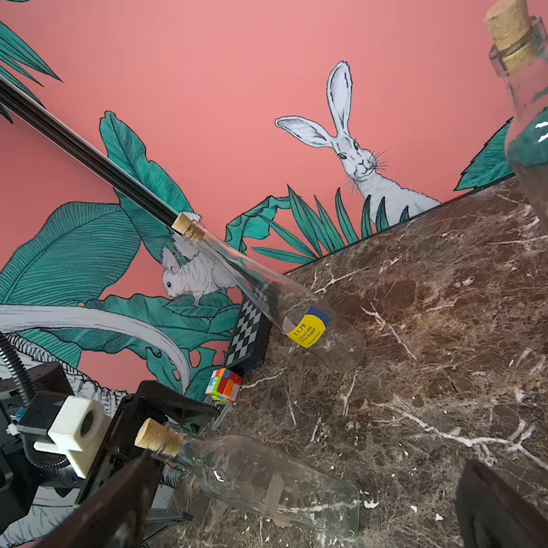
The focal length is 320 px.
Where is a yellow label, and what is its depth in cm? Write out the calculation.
Position in the image: (316, 321)
Endpoints: (297, 343), (323, 313)
Size in the image = sqrt((323 - 297)^2 + (343 - 313)^2) = 40 px
Actual size ≈ 5.6 cm
Distance = focal length * actual size / size in the image = 320 * 5.6 / 40 = 44.8 cm
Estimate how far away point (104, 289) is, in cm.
77.7
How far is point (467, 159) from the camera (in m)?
0.533
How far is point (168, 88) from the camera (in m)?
0.609
